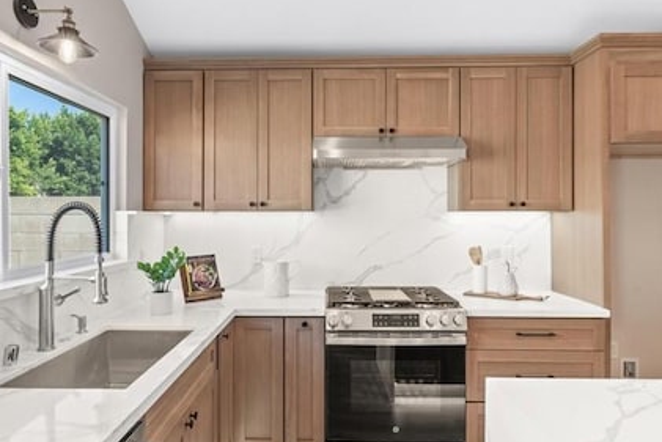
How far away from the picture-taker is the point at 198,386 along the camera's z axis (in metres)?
2.22

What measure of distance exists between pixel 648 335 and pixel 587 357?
0.97m

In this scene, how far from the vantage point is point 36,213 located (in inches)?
90.9

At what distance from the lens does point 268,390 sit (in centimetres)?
302

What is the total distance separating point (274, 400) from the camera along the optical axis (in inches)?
119

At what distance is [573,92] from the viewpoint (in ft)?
10.9

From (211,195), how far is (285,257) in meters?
0.68

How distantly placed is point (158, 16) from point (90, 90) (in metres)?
0.76

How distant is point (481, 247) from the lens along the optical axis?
3669mm

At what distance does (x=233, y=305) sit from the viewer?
304cm

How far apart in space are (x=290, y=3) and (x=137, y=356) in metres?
2.06

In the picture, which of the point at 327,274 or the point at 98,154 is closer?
the point at 98,154

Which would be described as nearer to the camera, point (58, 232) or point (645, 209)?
point (58, 232)

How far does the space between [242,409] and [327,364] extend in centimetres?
56

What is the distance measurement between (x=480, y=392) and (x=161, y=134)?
2457 millimetres

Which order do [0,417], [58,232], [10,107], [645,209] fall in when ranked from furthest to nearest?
[645,209], [58,232], [10,107], [0,417]

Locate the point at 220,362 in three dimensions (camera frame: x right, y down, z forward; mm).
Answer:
(-567, 726, 2740)

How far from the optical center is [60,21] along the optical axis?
2.30 meters

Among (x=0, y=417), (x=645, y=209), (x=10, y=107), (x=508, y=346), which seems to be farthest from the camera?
(x=645, y=209)

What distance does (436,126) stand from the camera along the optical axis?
131 inches

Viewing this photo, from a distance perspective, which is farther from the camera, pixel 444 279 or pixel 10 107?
pixel 444 279

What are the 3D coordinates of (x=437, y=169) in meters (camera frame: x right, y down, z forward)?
(0.72, -0.35, 3.66)

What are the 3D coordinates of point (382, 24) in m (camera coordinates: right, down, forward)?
(0.30, -1.16, 3.17)
